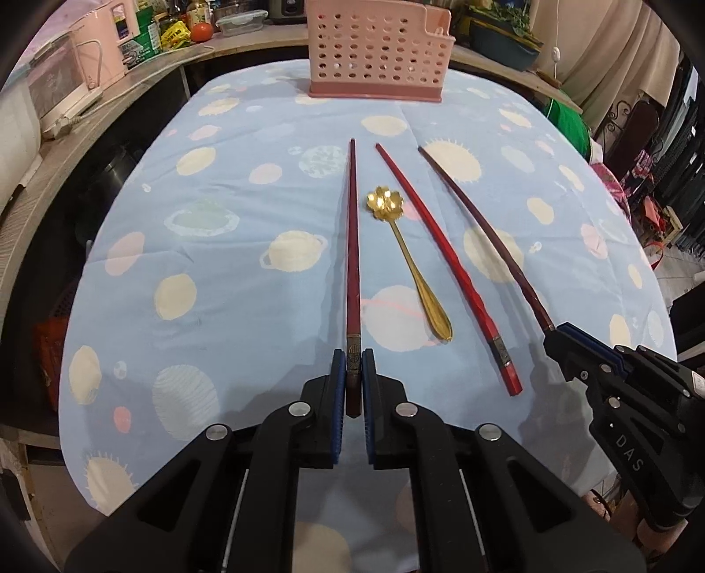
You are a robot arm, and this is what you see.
In this picture, how far from the camera is the gold flower-bowl spoon near column 407, row 264 in cm? -> 17.6 cm.
How far does point column 505, row 230 lie from the point of view of this shot in cm? -> 19.7 cm.
how much farther is the bright red chopstick near column 453, row 260 compared to point column 379, row 485
[cm] -> 6.2 cm.
In this picture, how far from the camera is the round table near column 198, row 246 in cm? -> 17.4 cm.
